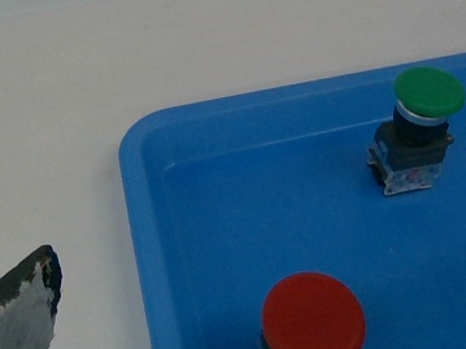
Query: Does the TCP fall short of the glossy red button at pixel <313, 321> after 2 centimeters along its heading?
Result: Yes.
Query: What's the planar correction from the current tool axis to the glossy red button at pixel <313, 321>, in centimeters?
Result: Right: 2.0 centimeters and down: 8.1 centimeters.
